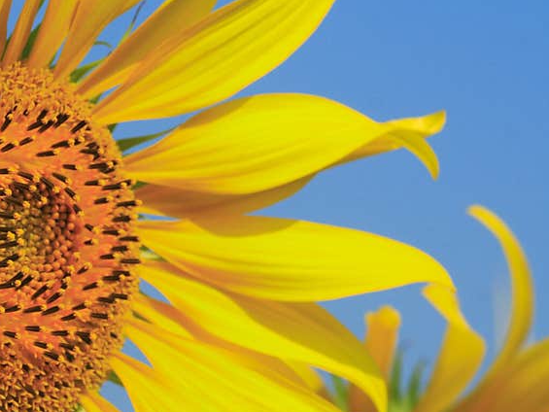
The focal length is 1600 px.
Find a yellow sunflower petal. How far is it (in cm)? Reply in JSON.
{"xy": [263, 143], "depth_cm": 43.6}
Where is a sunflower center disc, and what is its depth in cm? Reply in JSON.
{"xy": [4, 248], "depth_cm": 41.3}
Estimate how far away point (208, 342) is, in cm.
44.3
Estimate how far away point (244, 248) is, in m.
0.443
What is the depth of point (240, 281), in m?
0.443
